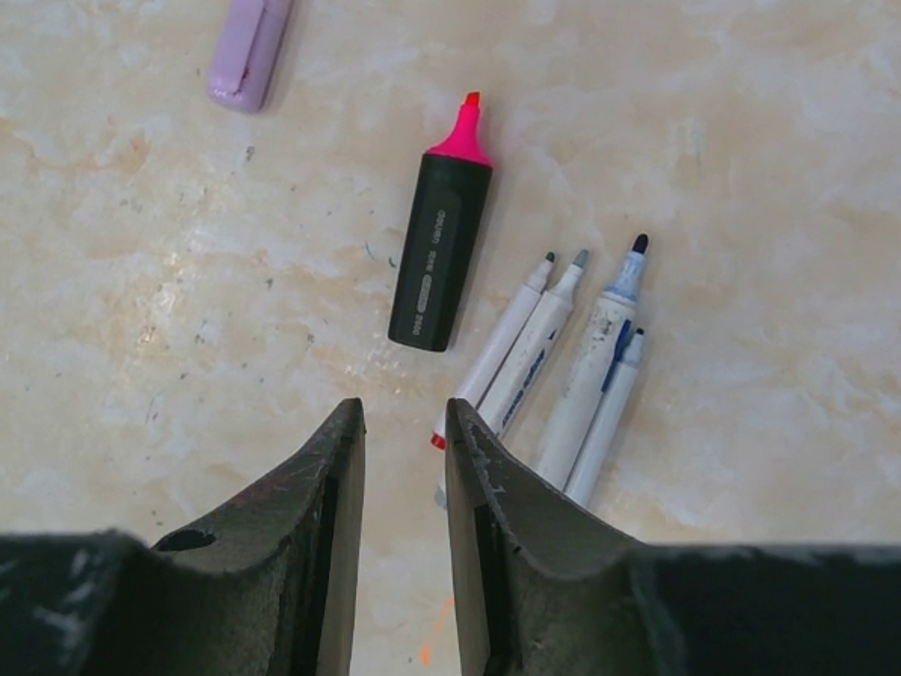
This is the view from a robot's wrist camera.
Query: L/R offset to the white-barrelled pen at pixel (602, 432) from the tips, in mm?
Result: Approximately 70 mm right.
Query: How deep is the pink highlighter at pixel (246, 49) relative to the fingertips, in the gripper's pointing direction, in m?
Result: Looks like 0.172 m.
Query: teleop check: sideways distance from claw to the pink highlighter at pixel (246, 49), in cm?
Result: 6.6 cm left, more or less.
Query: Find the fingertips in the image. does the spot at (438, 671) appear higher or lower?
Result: In the image, the spot at (438, 671) appears lower than the fingertips.
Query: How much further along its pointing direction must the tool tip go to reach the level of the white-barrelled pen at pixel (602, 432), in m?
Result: Around 0.044 m to go.
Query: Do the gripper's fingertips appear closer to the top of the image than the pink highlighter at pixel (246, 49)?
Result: No.
